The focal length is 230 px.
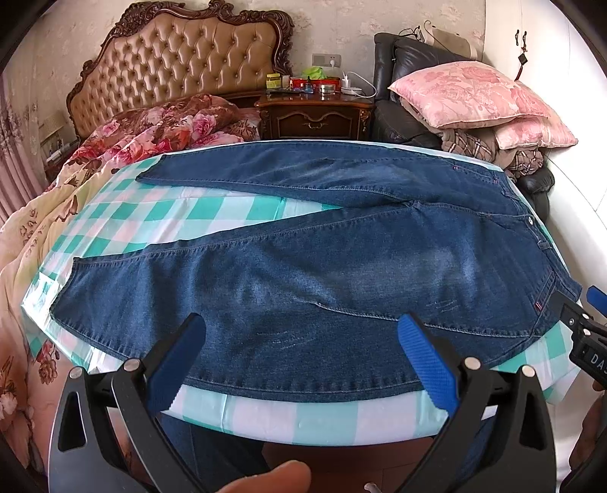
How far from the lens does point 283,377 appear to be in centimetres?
18.7

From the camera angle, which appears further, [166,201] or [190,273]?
[166,201]

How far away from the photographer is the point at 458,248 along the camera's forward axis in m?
0.268

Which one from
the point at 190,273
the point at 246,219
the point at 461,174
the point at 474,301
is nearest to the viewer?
the point at 474,301

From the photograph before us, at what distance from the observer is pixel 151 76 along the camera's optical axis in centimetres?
100.7

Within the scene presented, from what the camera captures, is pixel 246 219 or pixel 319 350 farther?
pixel 246 219

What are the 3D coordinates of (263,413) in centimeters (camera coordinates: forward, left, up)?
(16.8, 3.5, -14.6)

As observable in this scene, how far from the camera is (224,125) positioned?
0.972 metres

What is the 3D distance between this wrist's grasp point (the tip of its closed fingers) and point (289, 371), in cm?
9.9

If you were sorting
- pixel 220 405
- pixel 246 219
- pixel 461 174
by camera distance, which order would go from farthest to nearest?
pixel 461 174 → pixel 246 219 → pixel 220 405

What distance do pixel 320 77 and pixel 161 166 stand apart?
3.402ft

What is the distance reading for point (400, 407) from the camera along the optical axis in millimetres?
164

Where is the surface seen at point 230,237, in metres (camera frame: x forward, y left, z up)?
(0.306, 0.098, 0.015)

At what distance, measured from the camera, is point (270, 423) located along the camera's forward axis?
0.533ft

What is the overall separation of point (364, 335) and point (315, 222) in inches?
6.60

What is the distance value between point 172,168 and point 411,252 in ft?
1.787

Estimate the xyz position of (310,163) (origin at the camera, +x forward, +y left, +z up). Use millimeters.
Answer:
(429, -14, 165)

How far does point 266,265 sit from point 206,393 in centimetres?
16.0

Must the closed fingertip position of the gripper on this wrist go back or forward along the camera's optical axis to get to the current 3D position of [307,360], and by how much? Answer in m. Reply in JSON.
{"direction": "forward", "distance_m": 0.068}

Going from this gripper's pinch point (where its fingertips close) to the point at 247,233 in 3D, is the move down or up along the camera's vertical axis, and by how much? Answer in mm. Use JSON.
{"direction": "up", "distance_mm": 57}

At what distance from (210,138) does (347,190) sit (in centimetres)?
84.8

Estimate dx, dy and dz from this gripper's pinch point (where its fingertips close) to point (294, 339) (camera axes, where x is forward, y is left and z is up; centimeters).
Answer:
(8.2, 0.8, -5.2)

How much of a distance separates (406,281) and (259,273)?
0.170m

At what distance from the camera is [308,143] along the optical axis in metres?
0.505

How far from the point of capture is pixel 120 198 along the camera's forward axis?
1.378 ft

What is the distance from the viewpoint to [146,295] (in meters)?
0.245

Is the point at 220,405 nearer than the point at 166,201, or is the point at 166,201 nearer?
the point at 220,405
